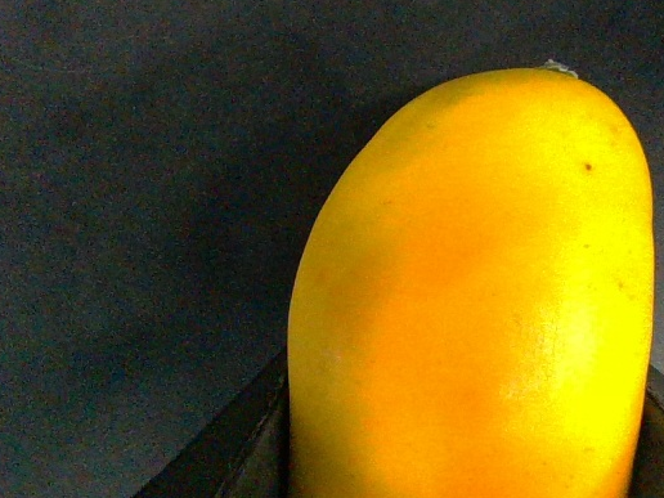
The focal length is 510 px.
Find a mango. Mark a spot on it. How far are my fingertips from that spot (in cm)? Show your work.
Where the fingertips would meet: pixel (437, 356), depth ~ 10.0 cm
Mango: pixel (480, 327), depth ~ 6.6 cm
Ahead = object depth - fingertip depth = 6.6 - 10.0 = -3.4 cm
Right of the fingertips ~ 0.3 cm
Down from the fingertips ~ -1.1 cm
Straight-line distance = sqrt(ahead**2 + right**2 + down**2) = sqrt((-3.4)**2 + 0.3**2 + (-1.1)**2) = 3.6 cm
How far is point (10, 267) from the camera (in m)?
0.132
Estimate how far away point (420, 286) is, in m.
0.068
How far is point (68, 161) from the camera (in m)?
0.134
